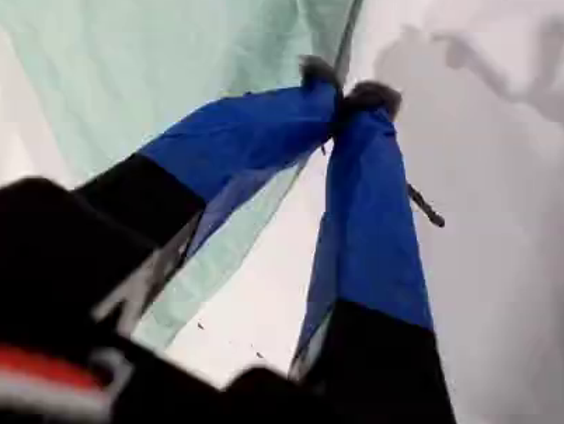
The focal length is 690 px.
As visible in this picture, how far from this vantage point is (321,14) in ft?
0.589

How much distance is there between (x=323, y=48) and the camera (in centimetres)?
18.5

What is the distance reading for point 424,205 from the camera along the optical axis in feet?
0.586

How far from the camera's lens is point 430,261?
18.3 centimetres
